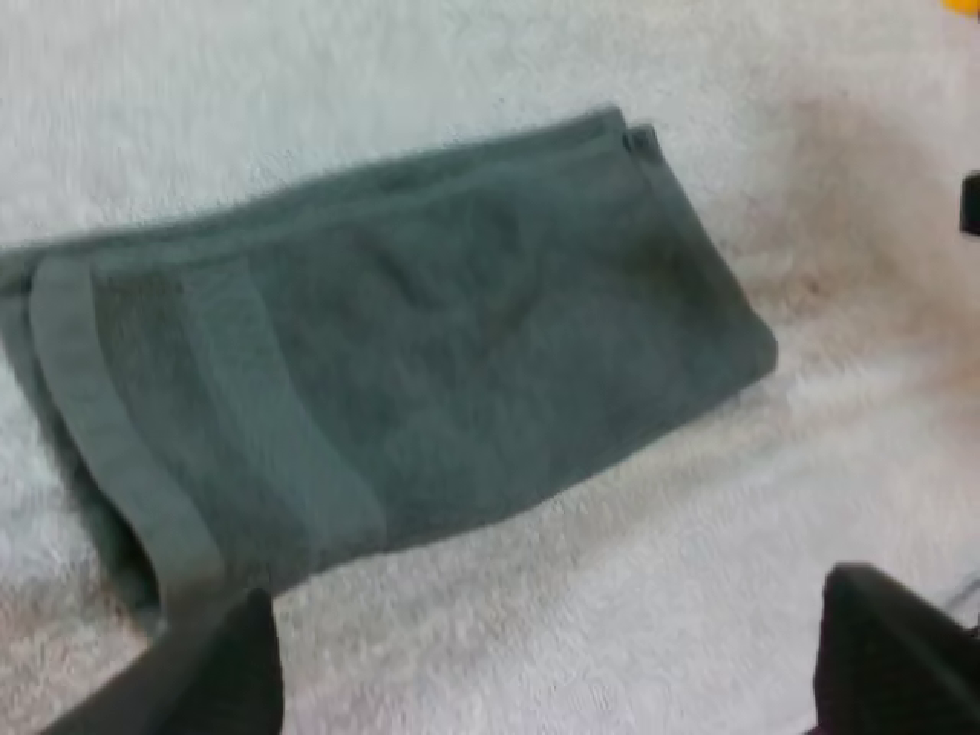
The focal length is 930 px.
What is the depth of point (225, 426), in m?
0.32
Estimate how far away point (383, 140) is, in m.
0.38
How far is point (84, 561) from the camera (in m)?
0.29
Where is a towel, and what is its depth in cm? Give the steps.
Position in the image: (400, 369)
Opposite edges: (346, 172), (437, 538)
Apparent size = √((437 − 346)² + (538 − 172)²) = 377 px
Actual size ≈ 14.8 cm
Depth = focal length × actual size ÷ apparent size = 930 × 14.8 ÷ 377 = 36.5 cm
